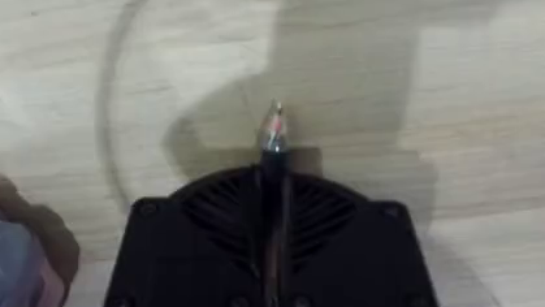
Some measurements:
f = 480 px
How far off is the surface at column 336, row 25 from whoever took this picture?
7.5 inches
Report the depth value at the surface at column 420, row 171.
8.2 inches
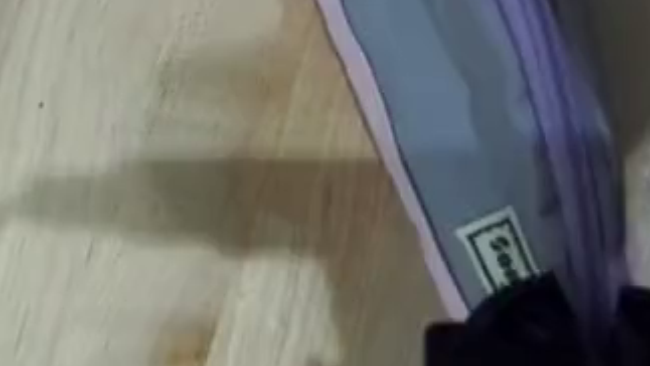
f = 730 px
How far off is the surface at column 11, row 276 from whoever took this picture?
10.2 inches
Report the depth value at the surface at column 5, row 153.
10.4 inches
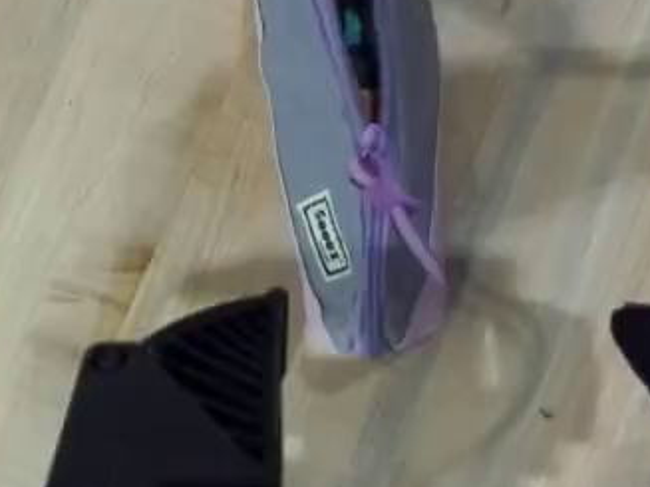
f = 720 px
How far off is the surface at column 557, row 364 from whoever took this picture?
14.9 inches
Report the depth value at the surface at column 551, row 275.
15.1 inches
